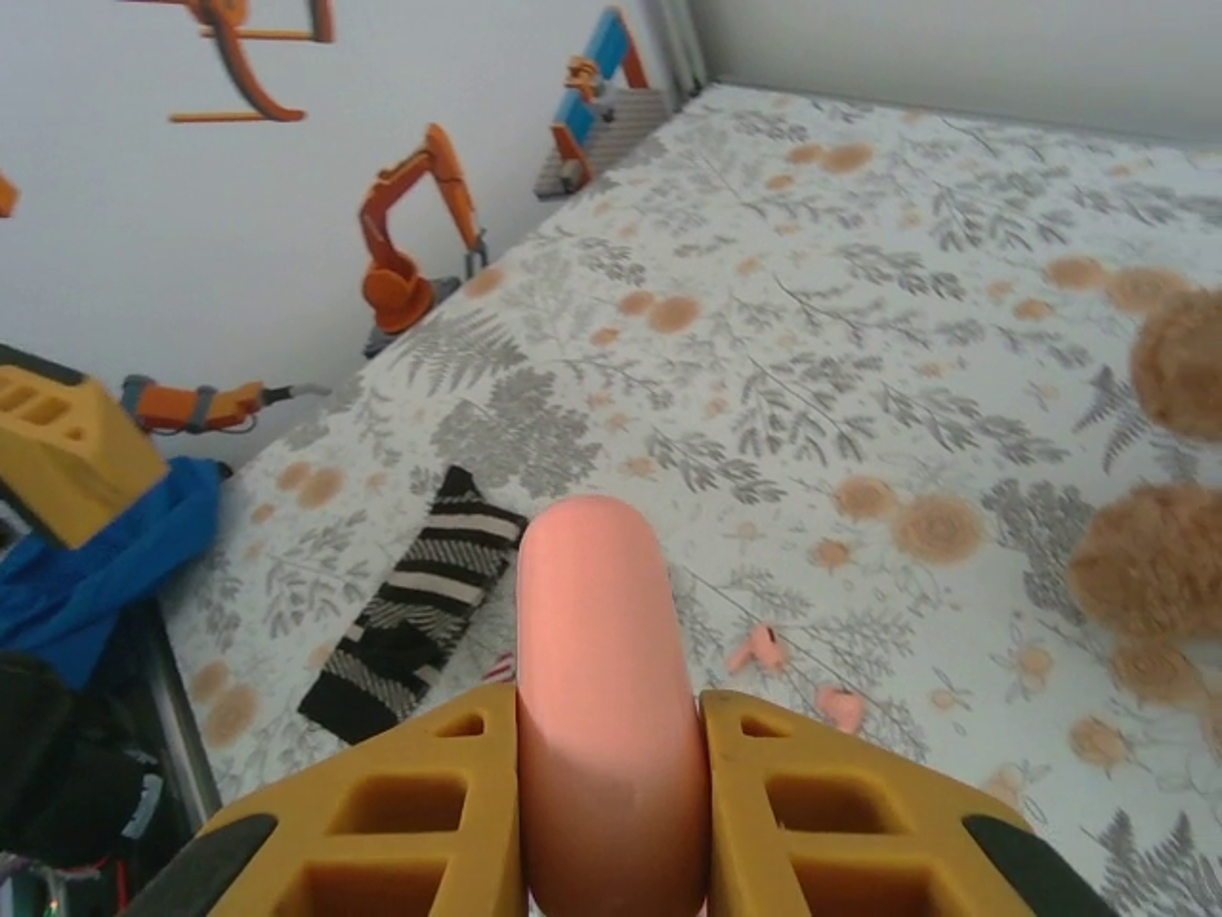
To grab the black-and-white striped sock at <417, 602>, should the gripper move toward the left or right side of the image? left
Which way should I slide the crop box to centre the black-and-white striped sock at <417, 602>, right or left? left
